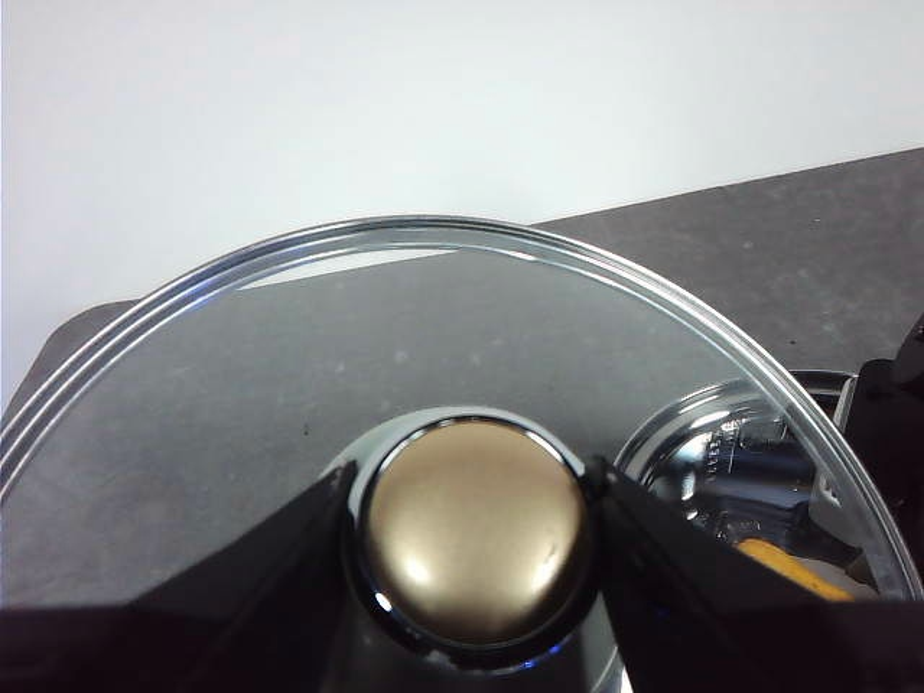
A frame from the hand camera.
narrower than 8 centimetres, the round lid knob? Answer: yes
